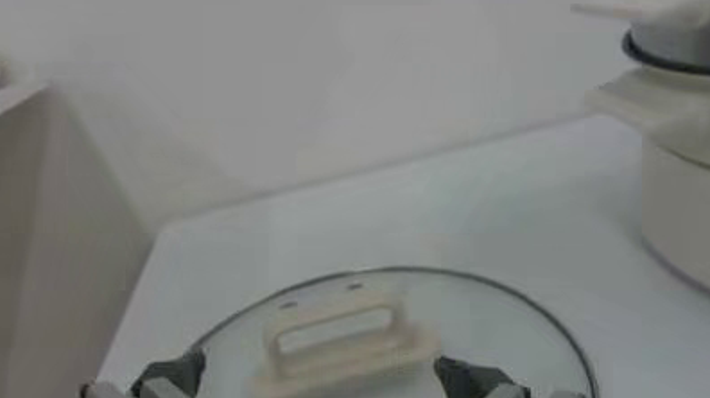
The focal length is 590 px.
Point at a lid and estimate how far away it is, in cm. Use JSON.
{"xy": [323, 355], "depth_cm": 35.5}
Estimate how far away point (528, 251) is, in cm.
46.7
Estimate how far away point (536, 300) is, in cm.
41.0
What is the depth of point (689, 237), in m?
0.37
